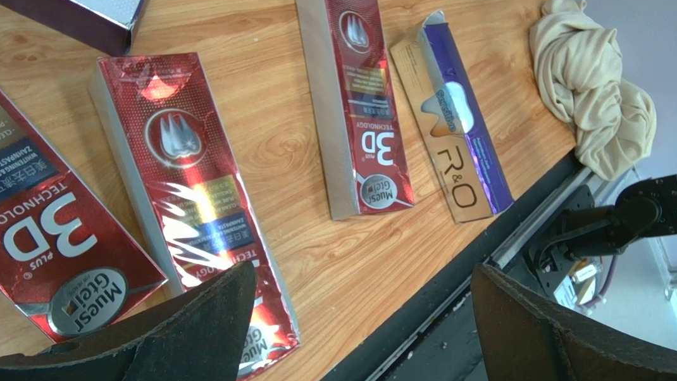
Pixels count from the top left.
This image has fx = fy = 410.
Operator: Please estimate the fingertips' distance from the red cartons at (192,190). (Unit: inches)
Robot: 5.4 in
